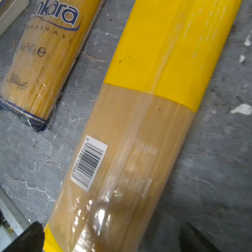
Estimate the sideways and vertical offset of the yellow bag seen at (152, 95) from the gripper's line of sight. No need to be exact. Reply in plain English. Needs 31 millimeters to the right and 61 millimeters up to point at the yellow bag seen at (152, 95).
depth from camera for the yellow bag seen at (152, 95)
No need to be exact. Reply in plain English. It's roughly 117 millimeters from the lens.
